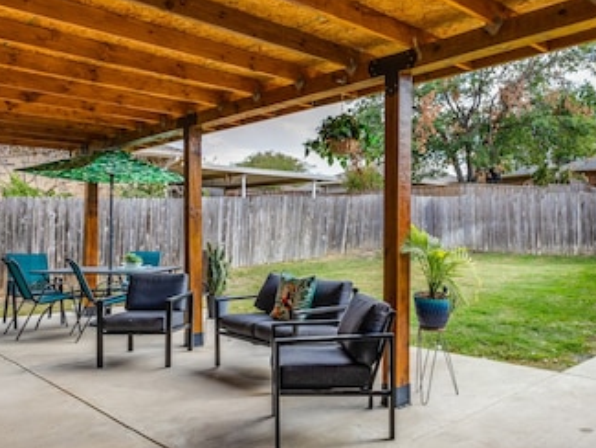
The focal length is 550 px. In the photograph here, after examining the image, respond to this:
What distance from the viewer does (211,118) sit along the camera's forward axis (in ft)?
19.6

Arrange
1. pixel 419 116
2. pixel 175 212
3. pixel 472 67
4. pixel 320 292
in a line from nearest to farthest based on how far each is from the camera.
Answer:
pixel 472 67 → pixel 320 292 → pixel 175 212 → pixel 419 116

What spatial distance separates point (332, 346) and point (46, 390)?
2276mm

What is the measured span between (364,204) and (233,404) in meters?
9.91

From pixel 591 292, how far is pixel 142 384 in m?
6.26

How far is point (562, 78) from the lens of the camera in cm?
1751

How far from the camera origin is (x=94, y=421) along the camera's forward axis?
380 centimetres

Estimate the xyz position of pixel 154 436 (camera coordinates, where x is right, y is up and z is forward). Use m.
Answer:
(-0.83, -1.27, 3.49)

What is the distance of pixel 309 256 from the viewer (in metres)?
12.9

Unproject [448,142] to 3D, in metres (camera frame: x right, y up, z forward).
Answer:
(5.62, 3.03, 19.91)

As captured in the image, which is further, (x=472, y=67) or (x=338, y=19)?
(x=472, y=67)

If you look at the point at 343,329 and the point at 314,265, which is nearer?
the point at 343,329

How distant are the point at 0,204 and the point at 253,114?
18.3 feet

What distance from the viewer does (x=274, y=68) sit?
4.61 m

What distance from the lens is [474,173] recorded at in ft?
68.7

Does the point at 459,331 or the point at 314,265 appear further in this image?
the point at 314,265

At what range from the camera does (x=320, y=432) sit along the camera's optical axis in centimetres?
341

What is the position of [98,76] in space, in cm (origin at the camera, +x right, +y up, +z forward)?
(-167, 127, 510)

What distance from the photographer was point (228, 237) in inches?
457

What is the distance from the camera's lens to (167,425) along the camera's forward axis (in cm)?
366

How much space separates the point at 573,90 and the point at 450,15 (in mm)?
16399

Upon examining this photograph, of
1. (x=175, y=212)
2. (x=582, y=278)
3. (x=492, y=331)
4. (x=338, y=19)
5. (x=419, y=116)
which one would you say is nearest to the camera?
(x=338, y=19)

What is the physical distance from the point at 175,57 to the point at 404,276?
254 centimetres
